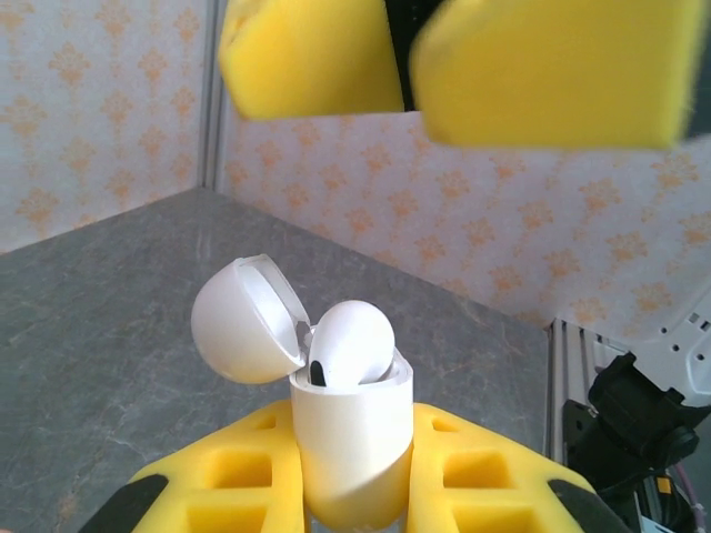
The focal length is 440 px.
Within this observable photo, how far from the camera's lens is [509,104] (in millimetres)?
59

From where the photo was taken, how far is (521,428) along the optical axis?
1.675ft

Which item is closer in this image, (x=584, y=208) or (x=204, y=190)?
(x=584, y=208)

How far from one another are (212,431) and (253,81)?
38.7 cm

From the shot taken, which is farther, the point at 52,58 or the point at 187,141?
the point at 187,141

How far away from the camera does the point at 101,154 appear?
676 mm

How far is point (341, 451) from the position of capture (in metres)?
0.07

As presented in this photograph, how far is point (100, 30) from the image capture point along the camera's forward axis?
60.0 centimetres

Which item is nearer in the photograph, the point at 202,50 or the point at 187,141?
the point at 202,50

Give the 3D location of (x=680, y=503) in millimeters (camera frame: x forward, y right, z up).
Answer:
(460, 350, -250)

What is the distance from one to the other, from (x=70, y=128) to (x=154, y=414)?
44.4 cm

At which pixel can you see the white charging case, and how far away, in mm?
(350, 445), 66 mm

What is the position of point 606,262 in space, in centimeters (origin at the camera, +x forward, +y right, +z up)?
(68.4, 40.3, 0.8)

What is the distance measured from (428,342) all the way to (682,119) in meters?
0.57

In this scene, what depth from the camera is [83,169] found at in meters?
0.66

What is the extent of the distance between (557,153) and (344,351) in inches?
27.00

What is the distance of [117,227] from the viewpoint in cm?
68.0

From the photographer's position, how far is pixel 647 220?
2.098 feet
